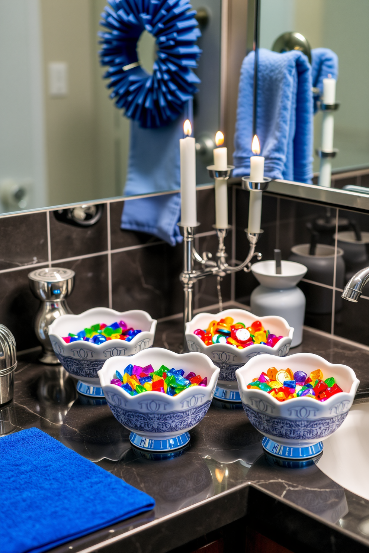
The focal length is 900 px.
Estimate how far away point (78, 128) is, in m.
1.824
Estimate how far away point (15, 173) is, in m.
1.681
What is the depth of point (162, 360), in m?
1.119
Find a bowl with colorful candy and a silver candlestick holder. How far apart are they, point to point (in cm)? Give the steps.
Bowl with colorful candy: pixel (295, 401), depth ≈ 99.6 cm
Silver candlestick holder: pixel (220, 255), depth ≈ 126.6 cm
Offset in the image plane ≈ 18.4 cm
Depth offset = 126.6 − 99.6 = 27.0 cm
Total distance = √(offset in the image plane² + depth offset²) = √(18.4² + 27.0²) = 32.7 cm
